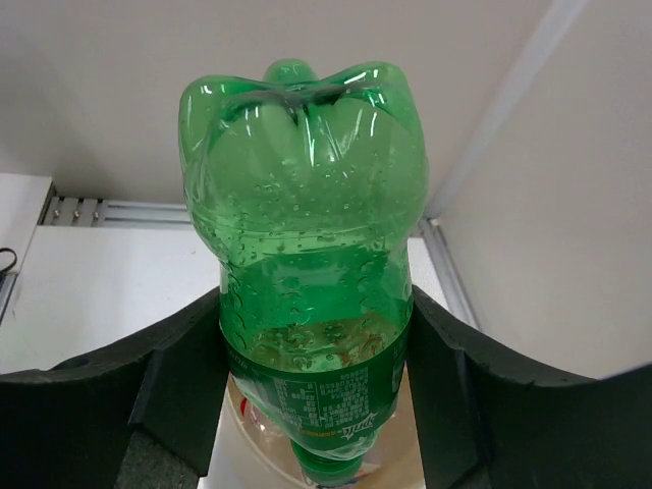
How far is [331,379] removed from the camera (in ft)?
0.352

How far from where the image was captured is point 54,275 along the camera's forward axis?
0.582 m

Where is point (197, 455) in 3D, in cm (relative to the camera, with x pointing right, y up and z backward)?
(-3.6, -5.6, -10.4)

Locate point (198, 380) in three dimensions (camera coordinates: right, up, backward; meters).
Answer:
(-0.036, -0.037, -0.105)

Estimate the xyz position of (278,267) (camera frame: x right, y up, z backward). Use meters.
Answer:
(-0.014, -0.006, -0.097)

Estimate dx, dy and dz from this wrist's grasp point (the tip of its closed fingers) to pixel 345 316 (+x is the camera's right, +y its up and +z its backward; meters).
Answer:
(0.009, 0.000, 0.045)

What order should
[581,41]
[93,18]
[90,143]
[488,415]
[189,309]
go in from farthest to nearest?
[90,143] > [581,41] > [93,18] > [189,309] > [488,415]

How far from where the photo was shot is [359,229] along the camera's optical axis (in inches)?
3.76

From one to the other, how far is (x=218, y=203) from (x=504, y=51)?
0.671 metres

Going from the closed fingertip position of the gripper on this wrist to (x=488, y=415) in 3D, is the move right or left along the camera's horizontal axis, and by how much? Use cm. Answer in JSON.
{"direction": "right", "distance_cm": 3.1}

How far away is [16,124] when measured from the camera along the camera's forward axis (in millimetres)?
585

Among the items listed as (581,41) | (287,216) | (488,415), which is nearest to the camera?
(488,415)

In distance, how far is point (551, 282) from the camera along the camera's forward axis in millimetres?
588

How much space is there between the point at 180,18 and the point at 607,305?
2.151 ft

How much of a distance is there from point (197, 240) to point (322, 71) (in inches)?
13.64

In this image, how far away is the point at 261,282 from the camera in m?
0.100

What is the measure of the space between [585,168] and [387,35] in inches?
13.08

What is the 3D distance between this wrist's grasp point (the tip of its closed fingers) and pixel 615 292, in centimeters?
49.8

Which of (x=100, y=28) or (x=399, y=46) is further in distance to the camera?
(x=399, y=46)

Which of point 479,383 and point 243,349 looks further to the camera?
point 243,349

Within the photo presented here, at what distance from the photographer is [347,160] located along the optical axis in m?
0.088

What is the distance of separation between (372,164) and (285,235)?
0.026 m

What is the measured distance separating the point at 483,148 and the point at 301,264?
735 millimetres

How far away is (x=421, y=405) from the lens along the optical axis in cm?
11.5

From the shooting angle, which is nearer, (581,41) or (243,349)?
(243,349)

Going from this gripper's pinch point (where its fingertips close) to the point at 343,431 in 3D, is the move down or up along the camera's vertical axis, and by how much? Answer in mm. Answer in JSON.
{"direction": "down", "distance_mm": 39}

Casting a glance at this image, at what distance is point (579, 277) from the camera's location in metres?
0.544
